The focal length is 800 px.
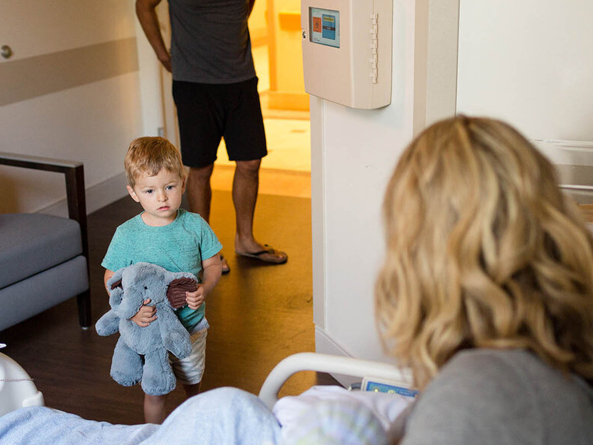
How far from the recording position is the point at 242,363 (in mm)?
3082

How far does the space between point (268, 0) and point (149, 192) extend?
572 cm

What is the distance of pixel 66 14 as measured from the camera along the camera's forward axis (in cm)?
472

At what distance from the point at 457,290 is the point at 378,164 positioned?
1.62 metres

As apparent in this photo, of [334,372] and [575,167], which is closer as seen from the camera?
[334,372]

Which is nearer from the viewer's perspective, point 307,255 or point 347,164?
point 347,164

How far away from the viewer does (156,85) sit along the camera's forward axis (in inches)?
217

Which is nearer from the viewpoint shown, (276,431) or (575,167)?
(276,431)

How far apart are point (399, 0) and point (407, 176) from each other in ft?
4.82

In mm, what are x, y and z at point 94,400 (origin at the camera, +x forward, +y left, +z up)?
(2846, 717, -630)

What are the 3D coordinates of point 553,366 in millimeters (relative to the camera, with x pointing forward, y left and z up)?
(974, -319, -178)

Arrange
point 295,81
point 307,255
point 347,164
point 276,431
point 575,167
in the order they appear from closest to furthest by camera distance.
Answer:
point 276,431 → point 575,167 → point 347,164 → point 307,255 → point 295,81

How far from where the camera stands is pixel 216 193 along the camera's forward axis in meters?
5.40

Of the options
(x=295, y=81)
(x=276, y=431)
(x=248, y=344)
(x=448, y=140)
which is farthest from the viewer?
(x=295, y=81)

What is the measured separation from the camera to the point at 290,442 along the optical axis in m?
1.04

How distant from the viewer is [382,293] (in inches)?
41.5

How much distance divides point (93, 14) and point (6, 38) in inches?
32.3

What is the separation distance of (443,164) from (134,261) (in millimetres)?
1449

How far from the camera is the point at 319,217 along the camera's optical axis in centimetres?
295

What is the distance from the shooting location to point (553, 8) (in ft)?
7.51

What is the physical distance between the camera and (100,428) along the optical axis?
68.9 inches

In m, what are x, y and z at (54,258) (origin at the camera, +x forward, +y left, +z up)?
(3.25, 0.97, -0.14)

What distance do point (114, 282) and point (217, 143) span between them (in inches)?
77.4
